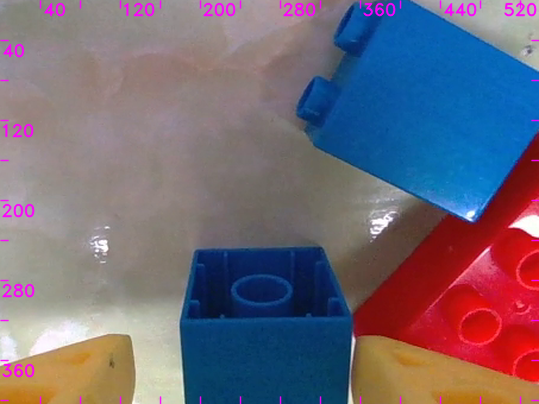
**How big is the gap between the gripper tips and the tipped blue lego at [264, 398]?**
about 0.014 metres

